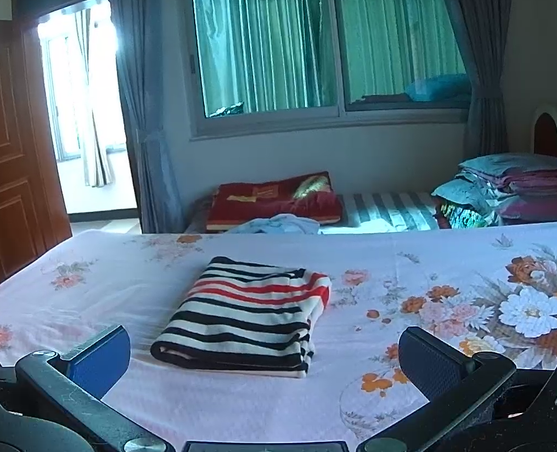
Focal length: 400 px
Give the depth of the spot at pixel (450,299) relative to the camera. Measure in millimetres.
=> 649 millimetres
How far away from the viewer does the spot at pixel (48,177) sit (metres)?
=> 2.580 metres
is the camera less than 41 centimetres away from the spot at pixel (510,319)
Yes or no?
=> no
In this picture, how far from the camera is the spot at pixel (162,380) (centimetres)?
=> 51.8 centimetres
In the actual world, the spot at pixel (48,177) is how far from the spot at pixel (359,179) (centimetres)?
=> 211.1 centimetres
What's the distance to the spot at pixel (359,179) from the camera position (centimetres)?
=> 229.3 centimetres
